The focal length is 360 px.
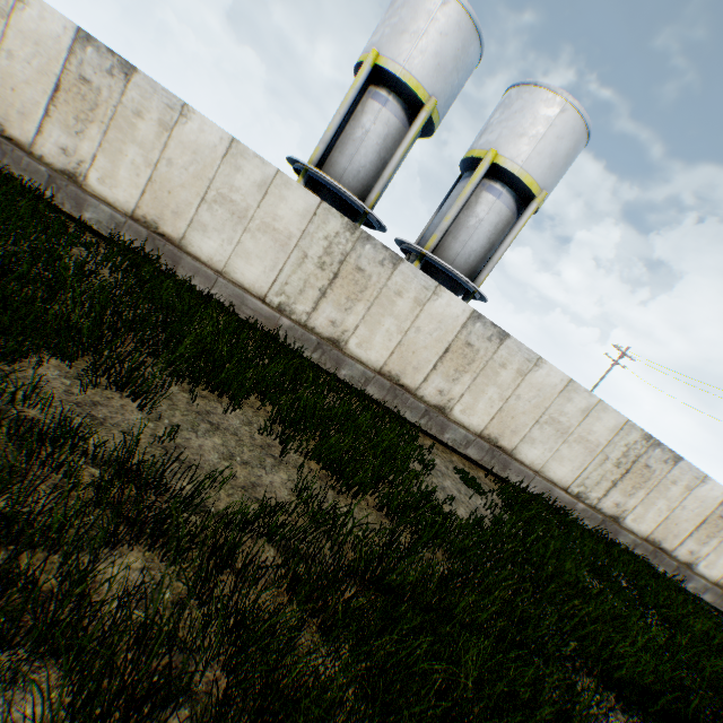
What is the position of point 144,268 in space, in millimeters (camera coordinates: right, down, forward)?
(-4679, -2005, 7777)

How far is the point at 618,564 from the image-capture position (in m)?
9.88

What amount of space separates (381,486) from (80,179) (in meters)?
9.77

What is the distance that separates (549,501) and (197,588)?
10740 mm

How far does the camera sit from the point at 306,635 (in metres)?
3.17

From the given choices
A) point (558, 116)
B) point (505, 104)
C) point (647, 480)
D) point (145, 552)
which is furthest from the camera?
point (505, 104)

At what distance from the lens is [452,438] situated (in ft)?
35.6

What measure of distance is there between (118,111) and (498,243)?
14011 mm

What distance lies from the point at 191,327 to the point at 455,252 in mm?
12078

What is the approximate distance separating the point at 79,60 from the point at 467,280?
13.0m

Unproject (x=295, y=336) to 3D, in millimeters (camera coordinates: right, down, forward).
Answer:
(-1785, -687, 9766)

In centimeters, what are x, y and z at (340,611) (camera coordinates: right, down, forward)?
(-18, 215, 311)

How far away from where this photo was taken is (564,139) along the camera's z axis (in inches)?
558

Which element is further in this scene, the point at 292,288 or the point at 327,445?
the point at 292,288

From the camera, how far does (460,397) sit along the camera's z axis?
10.5 meters

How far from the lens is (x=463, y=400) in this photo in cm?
1059

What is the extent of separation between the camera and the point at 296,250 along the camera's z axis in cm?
922

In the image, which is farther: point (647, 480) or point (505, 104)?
point (505, 104)

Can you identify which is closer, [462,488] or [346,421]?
[346,421]

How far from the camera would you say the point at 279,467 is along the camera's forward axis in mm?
5098

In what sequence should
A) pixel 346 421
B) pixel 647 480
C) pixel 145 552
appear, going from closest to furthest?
pixel 145 552 → pixel 346 421 → pixel 647 480

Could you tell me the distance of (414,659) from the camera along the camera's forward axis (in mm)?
3221

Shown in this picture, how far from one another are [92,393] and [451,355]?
8.27 metres
